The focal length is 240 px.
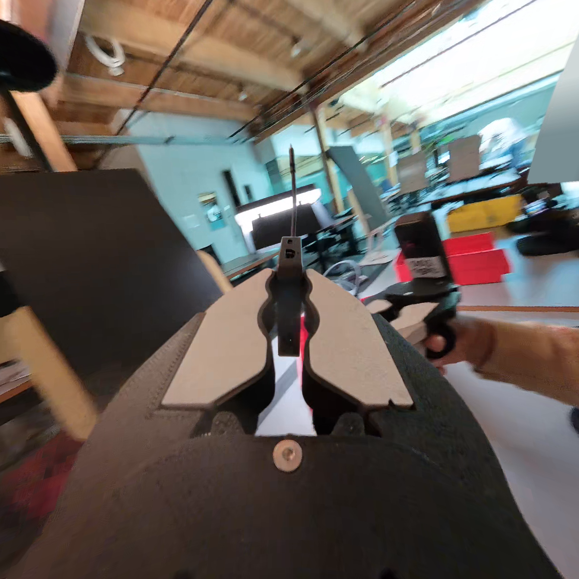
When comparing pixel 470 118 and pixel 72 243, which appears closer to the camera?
pixel 72 243

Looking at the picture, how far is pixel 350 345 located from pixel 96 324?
1.497 feet

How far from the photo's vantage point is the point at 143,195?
1.727ft

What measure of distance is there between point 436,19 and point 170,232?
5511mm

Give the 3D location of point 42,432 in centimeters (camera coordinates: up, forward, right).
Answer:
(-106.5, 181.2, -184.3)

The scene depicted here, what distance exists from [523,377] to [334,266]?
0.906 metres

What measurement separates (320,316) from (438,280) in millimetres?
251

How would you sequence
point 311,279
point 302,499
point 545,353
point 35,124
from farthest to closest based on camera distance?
point 35,124 > point 545,353 > point 311,279 > point 302,499

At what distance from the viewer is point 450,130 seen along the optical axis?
16.370 feet

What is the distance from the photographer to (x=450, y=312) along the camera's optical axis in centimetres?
22.7

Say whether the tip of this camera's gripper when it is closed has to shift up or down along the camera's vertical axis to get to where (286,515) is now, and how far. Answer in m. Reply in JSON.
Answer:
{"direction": "down", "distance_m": 0.048}

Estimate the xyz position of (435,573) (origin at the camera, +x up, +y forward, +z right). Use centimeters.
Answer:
(-4.3, 3.7, 2.2)

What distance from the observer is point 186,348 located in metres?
0.079

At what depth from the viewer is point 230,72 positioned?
3525 millimetres

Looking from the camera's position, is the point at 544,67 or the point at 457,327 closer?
the point at 457,327

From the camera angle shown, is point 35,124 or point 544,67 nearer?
point 35,124

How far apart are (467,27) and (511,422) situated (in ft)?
20.623

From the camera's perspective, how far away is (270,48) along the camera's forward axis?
3790 millimetres

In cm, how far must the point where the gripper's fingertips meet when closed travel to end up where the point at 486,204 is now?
149.0

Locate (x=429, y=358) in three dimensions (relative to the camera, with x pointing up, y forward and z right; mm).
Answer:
(-72, 254, 147)

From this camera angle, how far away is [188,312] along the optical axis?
487 millimetres

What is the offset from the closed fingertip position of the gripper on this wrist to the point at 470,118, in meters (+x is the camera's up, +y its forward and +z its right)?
(3.328, 4.609, 3.538)

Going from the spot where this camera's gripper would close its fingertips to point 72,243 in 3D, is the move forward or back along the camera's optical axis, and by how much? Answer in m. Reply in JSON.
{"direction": "forward", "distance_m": 0.273}

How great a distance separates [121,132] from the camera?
13.654 feet

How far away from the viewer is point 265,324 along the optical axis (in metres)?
0.101

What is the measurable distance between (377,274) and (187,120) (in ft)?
18.208

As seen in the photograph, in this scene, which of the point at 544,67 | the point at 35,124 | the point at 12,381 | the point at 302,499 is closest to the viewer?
the point at 302,499
